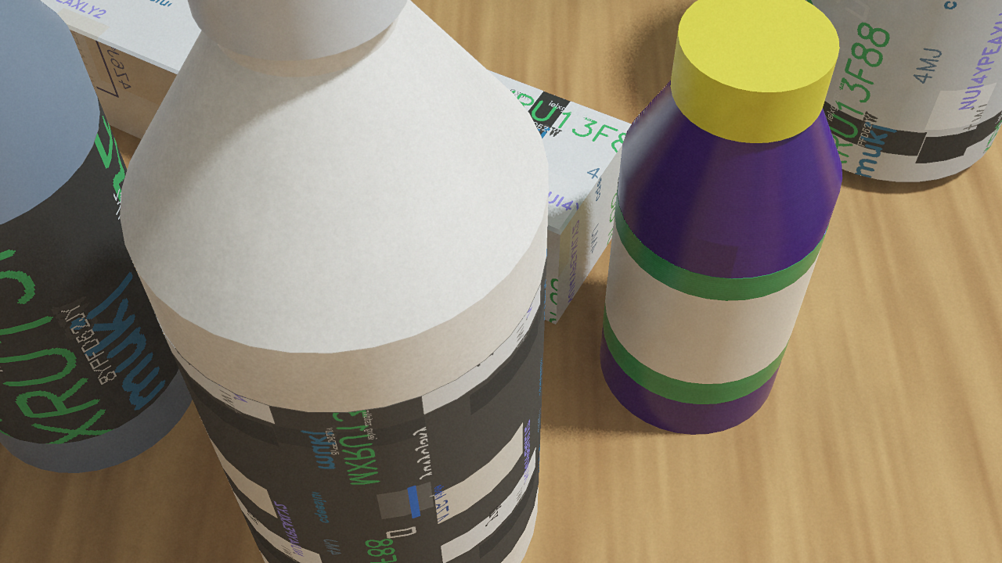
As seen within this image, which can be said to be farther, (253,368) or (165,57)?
(165,57)

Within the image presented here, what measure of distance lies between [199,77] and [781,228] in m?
0.12

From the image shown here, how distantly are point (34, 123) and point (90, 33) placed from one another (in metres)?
0.13

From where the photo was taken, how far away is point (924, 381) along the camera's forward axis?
0.29 meters

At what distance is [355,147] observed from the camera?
0.15 meters

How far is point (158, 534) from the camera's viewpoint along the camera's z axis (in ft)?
0.88

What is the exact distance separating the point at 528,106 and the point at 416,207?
14.8 centimetres

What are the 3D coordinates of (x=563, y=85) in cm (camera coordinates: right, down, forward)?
(2.0, -6.3, 36.2)

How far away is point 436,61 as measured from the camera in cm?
16.0

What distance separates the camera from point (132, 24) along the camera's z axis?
32.2cm

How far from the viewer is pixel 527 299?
18.2 centimetres

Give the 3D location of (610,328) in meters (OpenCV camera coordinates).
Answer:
(0.027, 0.012, 0.275)

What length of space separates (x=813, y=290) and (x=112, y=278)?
0.18m

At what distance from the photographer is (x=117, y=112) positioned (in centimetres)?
34.4

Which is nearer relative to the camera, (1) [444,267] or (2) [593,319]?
(1) [444,267]

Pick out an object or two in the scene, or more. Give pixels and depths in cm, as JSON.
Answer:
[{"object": "bottle", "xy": [721, 214], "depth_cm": 22.1}]

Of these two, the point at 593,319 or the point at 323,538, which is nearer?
the point at 323,538

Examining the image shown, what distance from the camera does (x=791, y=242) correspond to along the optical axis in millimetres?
226
